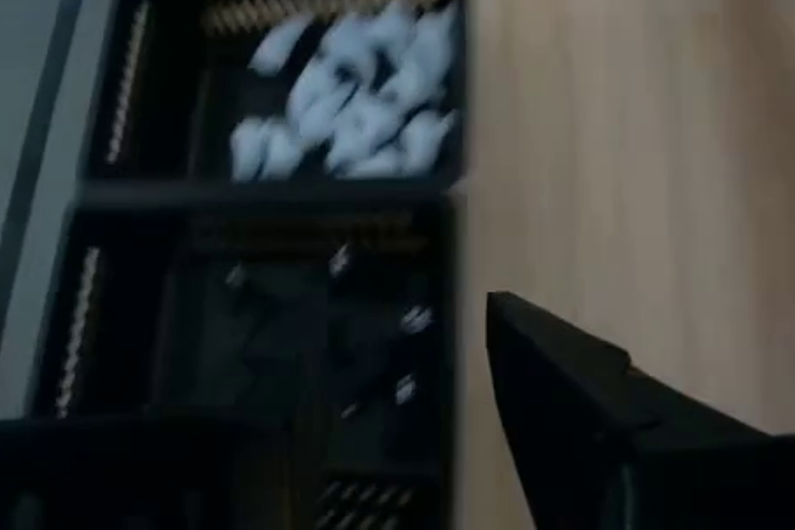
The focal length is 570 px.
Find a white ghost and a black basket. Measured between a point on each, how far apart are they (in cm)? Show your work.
White ghost: pixel (272, 55), depth: about 26.0 cm
Black basket: pixel (167, 340), depth: about 24.0 cm
Difference in the image plane: about 13.3 cm
Depth difference = 26.0 - 24.0 = 2.0 cm
Distance = sqrt(difference in the image plane^2 + depth difference^2) = sqrt(13.3^2 + 2.0^2) = 13.4 cm
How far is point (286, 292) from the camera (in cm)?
23.6
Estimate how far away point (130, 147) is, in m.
0.23
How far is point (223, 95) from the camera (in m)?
0.27
